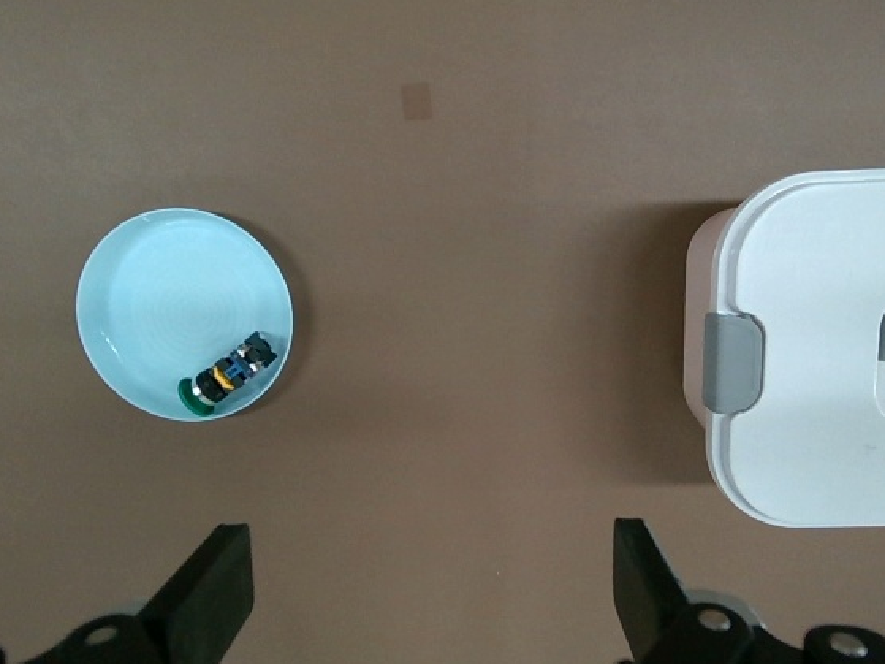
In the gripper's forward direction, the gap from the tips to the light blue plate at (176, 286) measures 371 mm.
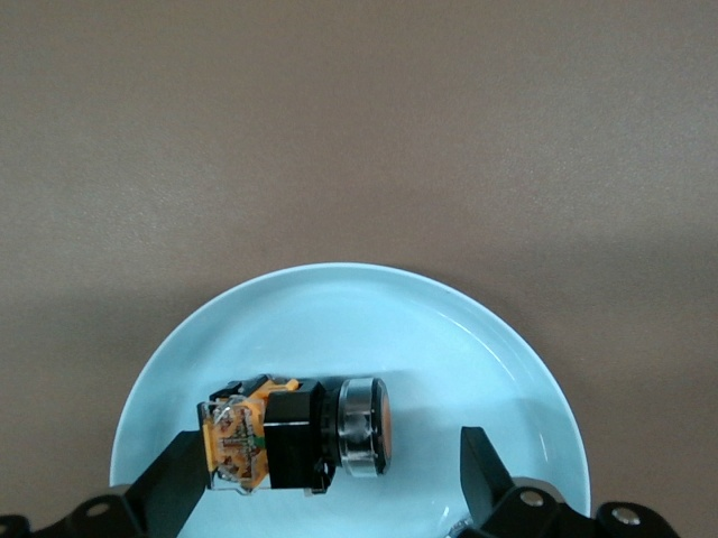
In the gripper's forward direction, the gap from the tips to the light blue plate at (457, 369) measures 11 mm.
